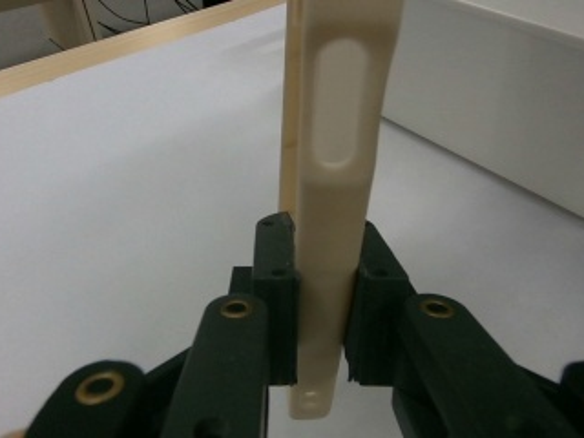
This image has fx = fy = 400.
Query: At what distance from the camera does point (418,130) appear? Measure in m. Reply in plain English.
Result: Point (418,130) has a depth from the camera of 0.289m.
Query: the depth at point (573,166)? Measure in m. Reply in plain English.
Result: From where the picture was taken, point (573,166) is about 0.227m away.
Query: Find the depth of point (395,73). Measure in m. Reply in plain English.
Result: The distance from the camera to point (395,73) is 0.276m.
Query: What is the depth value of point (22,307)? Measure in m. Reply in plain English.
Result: Judging by eye, point (22,307) is 0.189m from the camera.
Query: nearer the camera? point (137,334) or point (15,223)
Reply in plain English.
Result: Between point (137,334) and point (15,223), the one closer to the camera is point (137,334).
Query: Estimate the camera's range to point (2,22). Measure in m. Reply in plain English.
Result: Judging by eye, point (2,22) is 2.002m from the camera.
